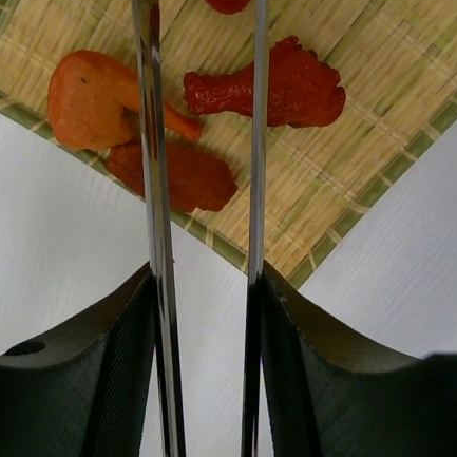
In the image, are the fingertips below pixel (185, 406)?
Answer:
no
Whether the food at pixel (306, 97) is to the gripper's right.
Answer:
yes
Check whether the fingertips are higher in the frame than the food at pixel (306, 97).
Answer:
no
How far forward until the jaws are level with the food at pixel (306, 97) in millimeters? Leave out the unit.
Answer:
69
